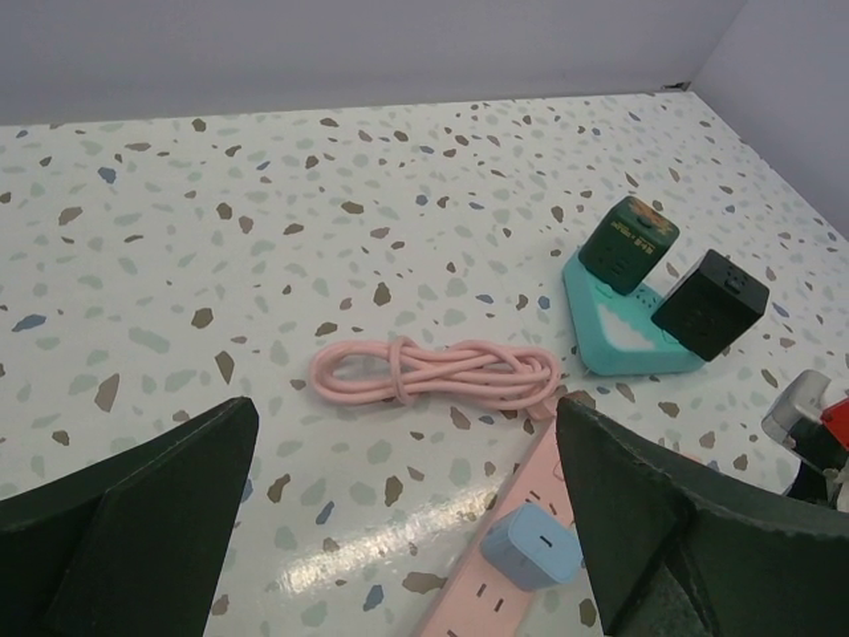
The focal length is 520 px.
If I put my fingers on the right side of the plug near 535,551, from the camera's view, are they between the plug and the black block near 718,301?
yes
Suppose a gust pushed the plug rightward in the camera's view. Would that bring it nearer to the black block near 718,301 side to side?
yes
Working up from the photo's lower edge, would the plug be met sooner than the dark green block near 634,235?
yes
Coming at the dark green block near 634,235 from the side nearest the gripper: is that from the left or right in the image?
left
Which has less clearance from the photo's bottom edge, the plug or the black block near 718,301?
the plug
